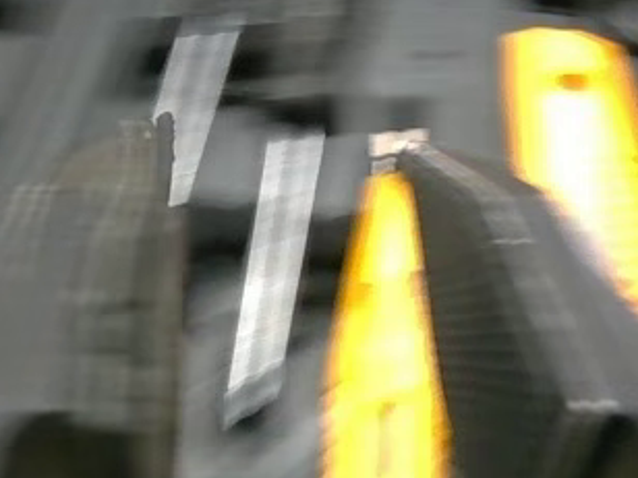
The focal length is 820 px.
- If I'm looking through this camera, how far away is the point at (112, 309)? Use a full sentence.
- The camera is separated from the point at (112, 309) by 6.0 centimeters.
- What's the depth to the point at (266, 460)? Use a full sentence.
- Relative to the camera, the point at (266, 460) sits at a depth of 14.1 centimeters.
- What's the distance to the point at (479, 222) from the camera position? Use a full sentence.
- Measured from the camera, the point at (479, 222) is 7.4 centimeters away.
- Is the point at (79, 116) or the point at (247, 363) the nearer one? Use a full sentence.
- From the camera's viewpoint, the closer of the point at (79, 116) and the point at (247, 363) is the point at (247, 363).
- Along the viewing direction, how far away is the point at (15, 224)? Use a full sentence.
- Relative to the camera, the point at (15, 224) sits at a depth of 6.6 centimeters.
